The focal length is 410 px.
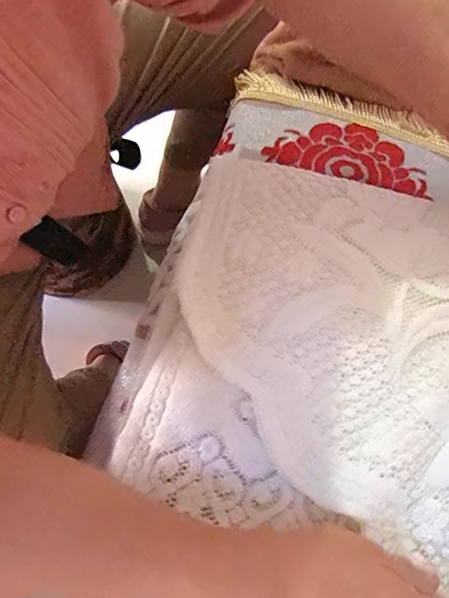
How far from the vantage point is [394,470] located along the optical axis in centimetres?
32.7

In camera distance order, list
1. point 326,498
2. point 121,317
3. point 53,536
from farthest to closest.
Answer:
1. point 121,317
2. point 326,498
3. point 53,536

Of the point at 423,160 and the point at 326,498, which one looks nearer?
the point at 326,498

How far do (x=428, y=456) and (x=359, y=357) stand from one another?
9.8 centimetres

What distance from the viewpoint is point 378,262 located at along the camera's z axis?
0.376 meters

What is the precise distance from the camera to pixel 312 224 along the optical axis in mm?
387

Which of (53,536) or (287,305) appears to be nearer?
(53,536)

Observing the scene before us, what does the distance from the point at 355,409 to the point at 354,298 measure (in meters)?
0.098

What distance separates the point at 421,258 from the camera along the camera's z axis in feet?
1.246

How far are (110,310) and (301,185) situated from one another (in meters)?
0.561

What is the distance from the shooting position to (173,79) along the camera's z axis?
0.598 m

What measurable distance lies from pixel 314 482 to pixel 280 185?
27.0 cm

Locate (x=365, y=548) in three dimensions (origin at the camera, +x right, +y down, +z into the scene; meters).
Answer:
(0.099, 0.173, 0.283)

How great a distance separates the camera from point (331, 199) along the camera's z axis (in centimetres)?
39.1

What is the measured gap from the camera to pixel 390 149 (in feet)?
1.411

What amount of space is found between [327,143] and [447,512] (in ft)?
1.196

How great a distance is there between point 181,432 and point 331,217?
9.42 inches

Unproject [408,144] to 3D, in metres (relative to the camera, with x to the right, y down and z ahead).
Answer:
(0.204, -0.172, 0.434)

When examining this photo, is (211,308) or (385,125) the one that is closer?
(211,308)

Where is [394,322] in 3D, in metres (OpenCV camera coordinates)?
(0.155, 0.021, 0.361)

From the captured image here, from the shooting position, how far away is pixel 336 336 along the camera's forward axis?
35.7cm

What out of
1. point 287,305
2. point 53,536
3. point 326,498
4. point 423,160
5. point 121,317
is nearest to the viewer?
point 53,536

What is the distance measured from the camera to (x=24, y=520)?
0.252m
